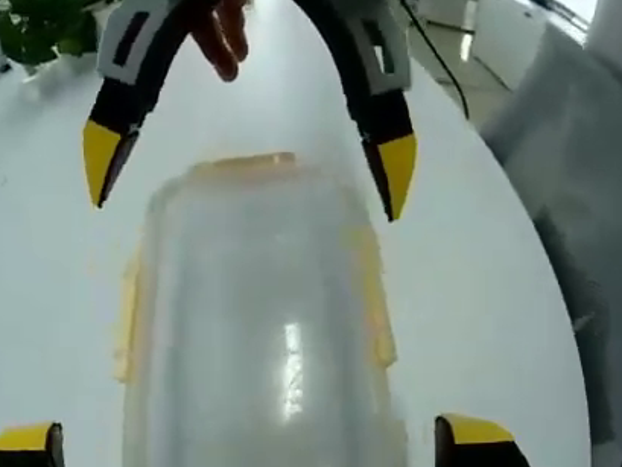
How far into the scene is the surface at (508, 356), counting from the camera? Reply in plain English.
The camera is 19.4cm from the surface at (508, 356).

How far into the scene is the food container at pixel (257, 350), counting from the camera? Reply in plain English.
The camera is 19.1cm from the food container at pixel (257, 350).

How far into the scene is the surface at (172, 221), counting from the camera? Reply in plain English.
The camera is 24.7cm from the surface at (172, 221).

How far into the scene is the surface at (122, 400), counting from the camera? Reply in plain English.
The camera is 16.3cm from the surface at (122, 400).

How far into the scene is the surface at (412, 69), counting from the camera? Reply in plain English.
The camera is 42.2cm from the surface at (412, 69).

